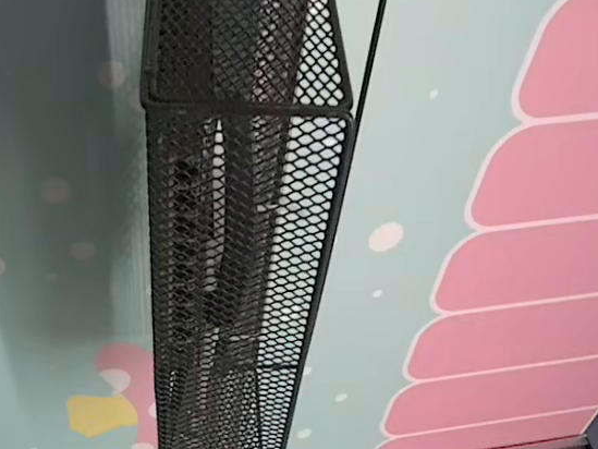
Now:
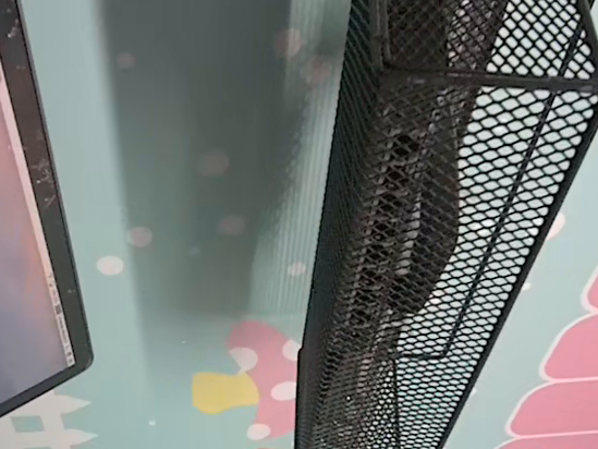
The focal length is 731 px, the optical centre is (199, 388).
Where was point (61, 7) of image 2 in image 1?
out of view
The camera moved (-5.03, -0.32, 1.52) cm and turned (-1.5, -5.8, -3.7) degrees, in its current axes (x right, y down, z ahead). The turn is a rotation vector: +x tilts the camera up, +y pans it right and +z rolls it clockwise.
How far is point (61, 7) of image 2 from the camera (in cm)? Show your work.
Match in image 1: out of view, so can't triangulate
Depth by eye ~ 41.3 cm
